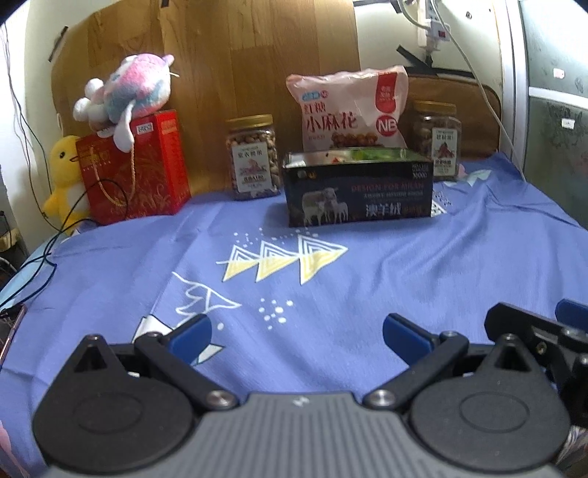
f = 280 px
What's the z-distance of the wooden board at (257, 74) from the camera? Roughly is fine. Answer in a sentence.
I'd estimate 46 centimeters.
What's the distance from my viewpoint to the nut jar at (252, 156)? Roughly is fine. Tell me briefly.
46 centimeters from the camera.
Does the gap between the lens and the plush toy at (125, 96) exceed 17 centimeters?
yes
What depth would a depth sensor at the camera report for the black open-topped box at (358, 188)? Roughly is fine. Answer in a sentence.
The camera is 33 centimeters from the black open-topped box at (358, 188).
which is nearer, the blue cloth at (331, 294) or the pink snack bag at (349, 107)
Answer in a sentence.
The blue cloth is the nearer one.
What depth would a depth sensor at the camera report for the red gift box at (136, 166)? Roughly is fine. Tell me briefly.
Roughly 41 centimeters.
